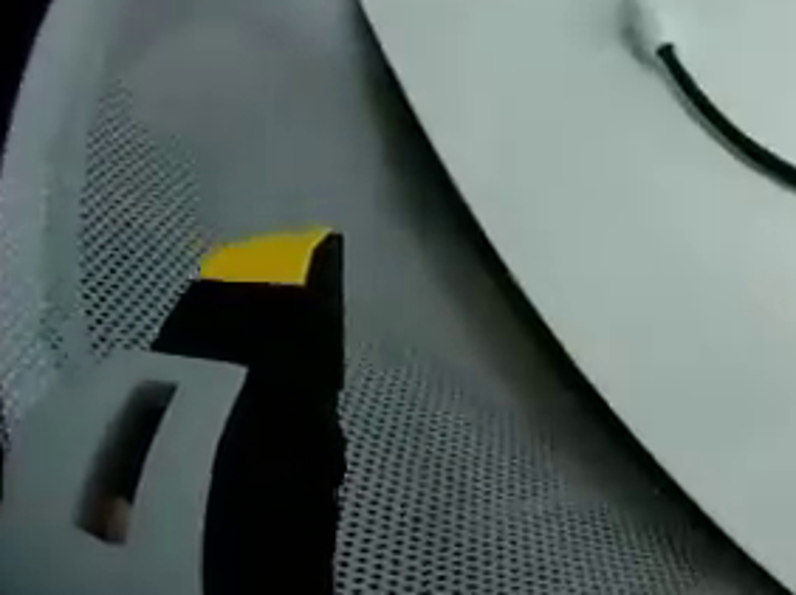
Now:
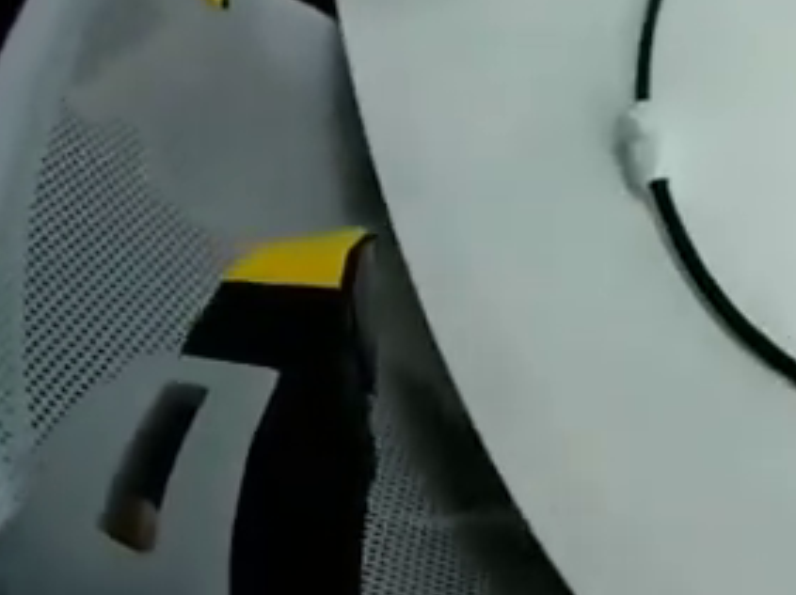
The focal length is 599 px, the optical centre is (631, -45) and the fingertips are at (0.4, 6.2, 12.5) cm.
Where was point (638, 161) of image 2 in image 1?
[643, 34]
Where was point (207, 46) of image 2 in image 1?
[234, 23]
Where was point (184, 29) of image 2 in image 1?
[213, 7]
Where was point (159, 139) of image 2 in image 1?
[196, 114]
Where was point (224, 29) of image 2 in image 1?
[249, 5]
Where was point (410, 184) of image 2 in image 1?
[439, 99]
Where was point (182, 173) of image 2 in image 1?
[220, 144]
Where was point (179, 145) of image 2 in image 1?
[215, 118]
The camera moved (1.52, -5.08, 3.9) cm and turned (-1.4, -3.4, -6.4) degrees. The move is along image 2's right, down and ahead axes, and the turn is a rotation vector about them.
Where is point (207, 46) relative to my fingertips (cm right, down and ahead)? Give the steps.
Match in image 1: (234, 23)
Lens distortion: too large to triangulate
Estimated depth ≈ 24.1 cm
Right of the camera ≈ -21.1 cm
Down from the camera ≈ 4.5 cm
Offset = (right, down, depth) − fingertips = (-21.1, 4.5, 24.1) − (0.4, 6.2, 12.5) = (-21.5, -1.7, 11.6) cm
Between the fingers? no
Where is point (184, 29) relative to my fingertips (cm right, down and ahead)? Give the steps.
Match in image 1: (213, 7)
Lens distortion: too large to triangulate
Estimated depth ≈ 23.4 cm
Right of the camera ≈ -22.1 cm
Down from the camera ≈ 3.7 cm
Offset = (right, down, depth) − fingertips = (-22.1, 3.7, 23.4) − (0.4, 6.2, 12.5) = (-22.5, -2.5, 10.9) cm
Between the fingers? no
